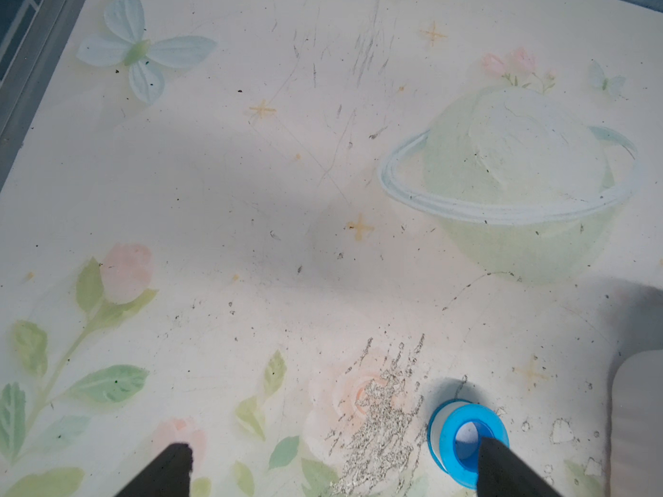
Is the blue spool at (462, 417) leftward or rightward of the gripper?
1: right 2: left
1
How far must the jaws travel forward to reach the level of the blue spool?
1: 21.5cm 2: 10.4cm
2
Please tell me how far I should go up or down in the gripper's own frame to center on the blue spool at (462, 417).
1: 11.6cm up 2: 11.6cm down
2
